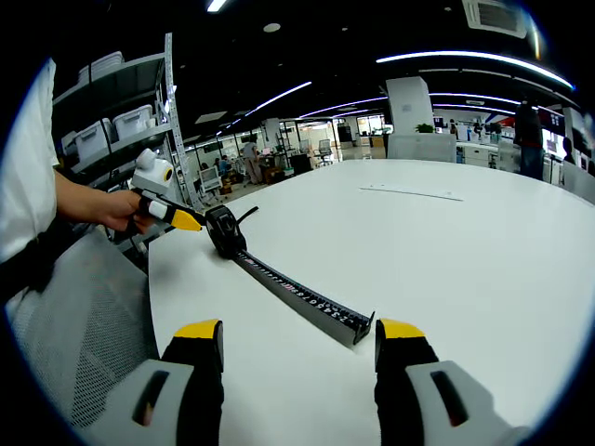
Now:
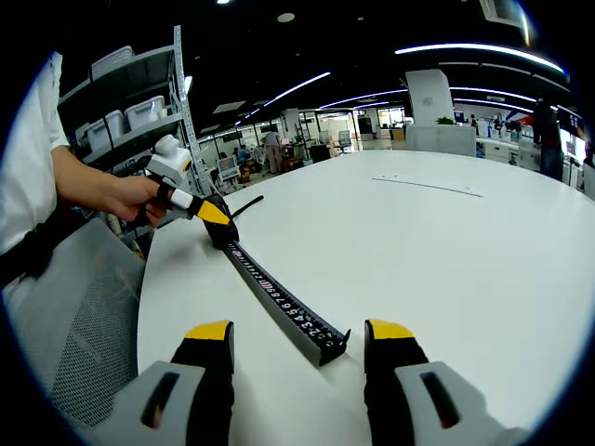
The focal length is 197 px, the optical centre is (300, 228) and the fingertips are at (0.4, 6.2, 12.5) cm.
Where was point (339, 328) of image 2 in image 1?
[363, 313]
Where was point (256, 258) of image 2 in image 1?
[269, 264]
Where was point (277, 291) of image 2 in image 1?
[300, 291]
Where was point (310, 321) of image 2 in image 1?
[337, 311]
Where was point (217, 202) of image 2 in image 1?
[224, 212]
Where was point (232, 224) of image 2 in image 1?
[240, 234]
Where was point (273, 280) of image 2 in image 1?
[294, 282]
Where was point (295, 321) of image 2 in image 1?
[324, 312]
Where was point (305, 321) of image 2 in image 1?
[333, 311]
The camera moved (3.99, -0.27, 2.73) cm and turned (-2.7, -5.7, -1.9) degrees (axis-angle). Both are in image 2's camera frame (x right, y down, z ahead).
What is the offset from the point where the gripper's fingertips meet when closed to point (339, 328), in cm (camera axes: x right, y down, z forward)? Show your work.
Match in image 1: (363, 313)
Lens distortion: too large to triangulate
Depth ≈ 14.0 cm
Right of the camera ≈ 3.0 cm
Down from the camera ≈ 8.0 cm
Offset = (right, down, depth) - fingertips = (3.0, 8.0, 14.0) - (0.4, 6.2, 12.5) = (2.6, 1.8, 1.5) cm
Between the fingers? maybe
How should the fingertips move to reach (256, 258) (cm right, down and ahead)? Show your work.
Match in image 1: (269, 264)
Lens distortion: small
Without the rotation = (269, 264) rotated by (2.7, 5.7, 1.9) degrees = (288, 253)
Shift in x = 288 - 256 = 32 px
Pixels from centre = 288 - 300 = -12 px
Depth = (focal length * move right - pixels from centre * move ahead) / shift = (197 * 3.99 - (-12) * 2.73) / 32 = (786.03 - (-32.76)) / 32 = 818.79 / 32 = 25.6 cm
Right of the camera ≈ -6.0 cm
Down from the camera ≈ 4.0 cm
Offset = (right, down, depth) - fingertips = (-6.0, 4.0, 25.6) - (0.4, 6.2, 12.5) = (-6.4, -2.2, 13.1) cm
Between the fingers? no
